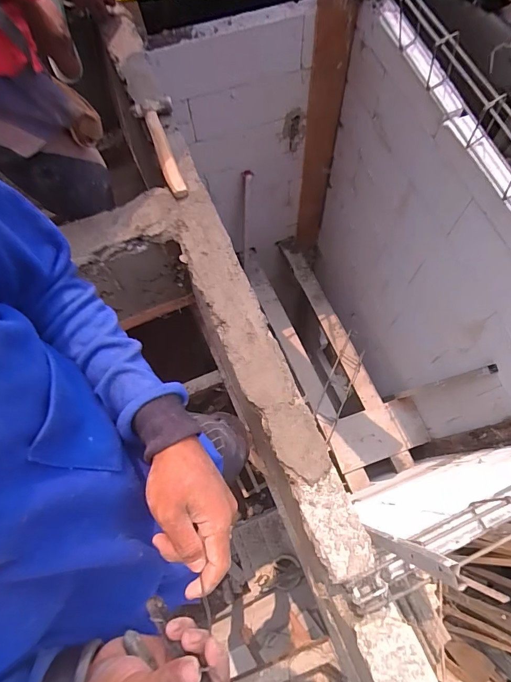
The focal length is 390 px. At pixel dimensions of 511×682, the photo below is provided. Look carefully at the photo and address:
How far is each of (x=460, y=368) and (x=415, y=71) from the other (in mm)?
1070

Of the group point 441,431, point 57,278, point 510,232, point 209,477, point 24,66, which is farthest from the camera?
point 441,431

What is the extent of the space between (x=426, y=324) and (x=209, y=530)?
1.668 m

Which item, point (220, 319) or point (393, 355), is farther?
point (393, 355)

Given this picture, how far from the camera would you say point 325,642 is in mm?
1086

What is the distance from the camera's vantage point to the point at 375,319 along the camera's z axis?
7.186 ft

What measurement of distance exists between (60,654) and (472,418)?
5.795 feet

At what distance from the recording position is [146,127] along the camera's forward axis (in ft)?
3.506

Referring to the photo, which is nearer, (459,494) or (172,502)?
(172,502)

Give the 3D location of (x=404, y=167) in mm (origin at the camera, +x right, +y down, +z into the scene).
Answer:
(573, -657, 1532)

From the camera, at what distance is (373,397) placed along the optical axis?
2206 millimetres

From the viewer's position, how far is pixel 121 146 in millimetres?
1618

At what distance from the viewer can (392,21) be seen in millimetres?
1322

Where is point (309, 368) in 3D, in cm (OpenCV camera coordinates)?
(32.1, 17.3, 228.9)

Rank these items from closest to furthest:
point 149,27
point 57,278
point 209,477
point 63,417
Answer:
point 63,417
point 209,477
point 57,278
point 149,27

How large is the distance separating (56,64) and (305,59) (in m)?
0.864

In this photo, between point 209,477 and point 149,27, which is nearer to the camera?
point 209,477

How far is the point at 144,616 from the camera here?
14.64 inches

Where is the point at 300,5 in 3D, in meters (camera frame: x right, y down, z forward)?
(0.159, -1.135, 1.438)

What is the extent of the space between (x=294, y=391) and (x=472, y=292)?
967 millimetres

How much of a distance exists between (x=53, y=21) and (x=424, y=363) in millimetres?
1793

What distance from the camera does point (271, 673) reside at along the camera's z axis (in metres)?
1.129

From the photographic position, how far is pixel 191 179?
102.1 centimetres
